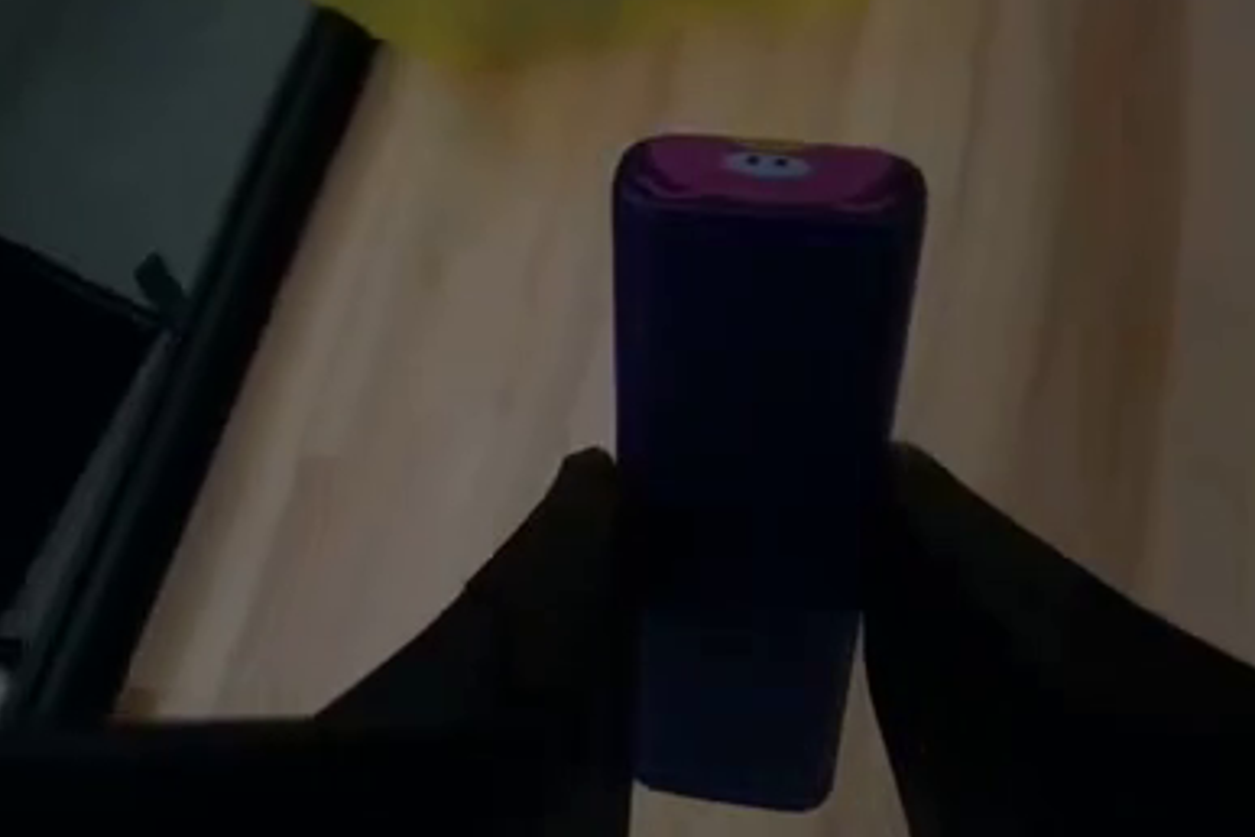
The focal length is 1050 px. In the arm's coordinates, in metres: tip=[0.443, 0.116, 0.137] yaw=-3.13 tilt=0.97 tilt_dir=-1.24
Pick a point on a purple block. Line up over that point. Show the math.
Purple block: at (753, 429)
Going straight down, the gripper lands at: (752, 504)
Gap right in the picture ≈ 0.007 m
Gap up in the picture ≈ -0.001 m
Picture right, in the arm's axes = (cos(yaw), sin(yaw)) = (cos(-3.13), sin(-3.13)) = (-1.000, -0.012)
Picture up, in the arm's axes = (-sin(yaw), cos(yaw)) = (0.012, -1.000)
Move = gap right × picture right + gap up × picture up = 0.007 × (-1.000, -0.012) + (-0.001) × (0.012, -1.000) = (-0.007, 0.001) m
Goal = tip + move = (0.443, 0.116) + (-0.007, 0.001) = (0.436, 0.117) m
Length of the move = √((-0.007)² + 0.001²) = 0.007 m
Already lined up (within 0.02 m)? 0.007 < 0.02, so yes
